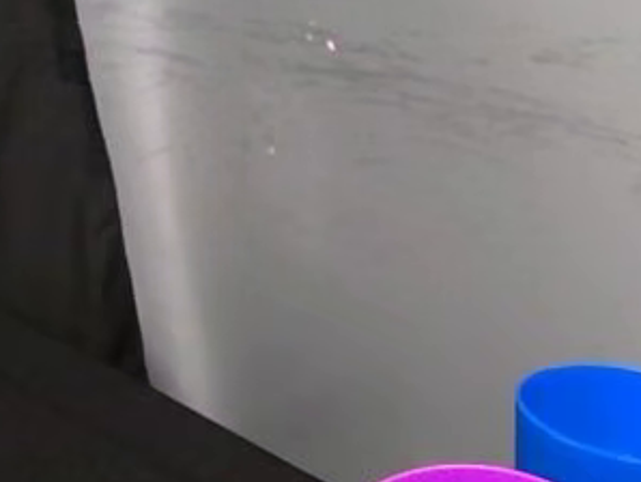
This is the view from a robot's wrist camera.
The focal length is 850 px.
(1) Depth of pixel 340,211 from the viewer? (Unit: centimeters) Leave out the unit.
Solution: 83
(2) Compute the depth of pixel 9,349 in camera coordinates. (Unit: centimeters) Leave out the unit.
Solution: 64
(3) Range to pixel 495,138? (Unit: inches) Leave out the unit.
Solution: 27
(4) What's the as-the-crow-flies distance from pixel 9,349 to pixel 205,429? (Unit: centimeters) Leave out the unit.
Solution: 19
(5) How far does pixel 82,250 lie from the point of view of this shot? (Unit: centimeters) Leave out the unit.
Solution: 94
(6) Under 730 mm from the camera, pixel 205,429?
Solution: Yes.
